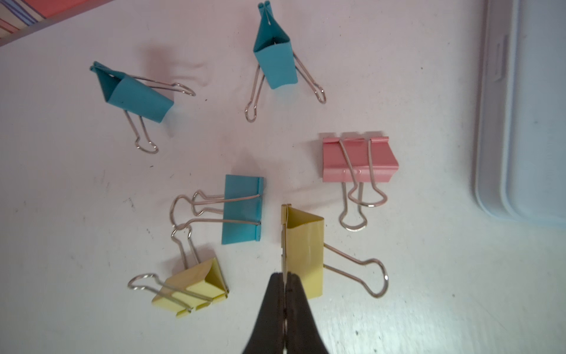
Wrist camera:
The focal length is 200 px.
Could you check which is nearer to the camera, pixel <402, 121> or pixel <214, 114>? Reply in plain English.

pixel <402, 121>

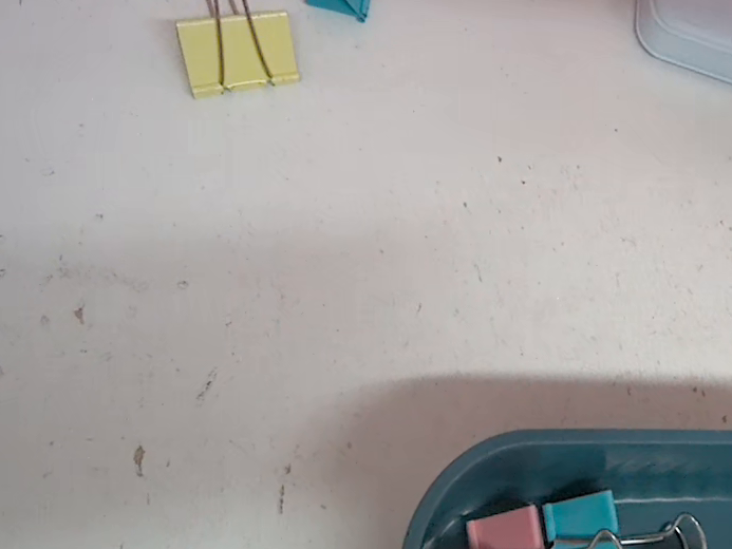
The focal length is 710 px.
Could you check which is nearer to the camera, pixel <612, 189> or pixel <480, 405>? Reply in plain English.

pixel <480, 405>

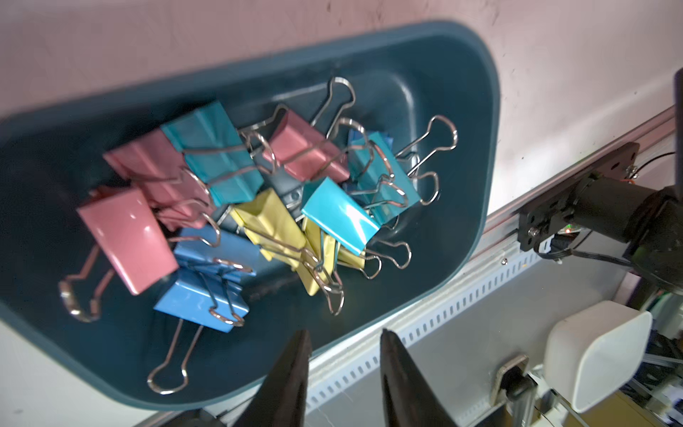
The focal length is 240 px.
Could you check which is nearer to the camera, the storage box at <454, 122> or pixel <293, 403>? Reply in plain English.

pixel <293, 403>

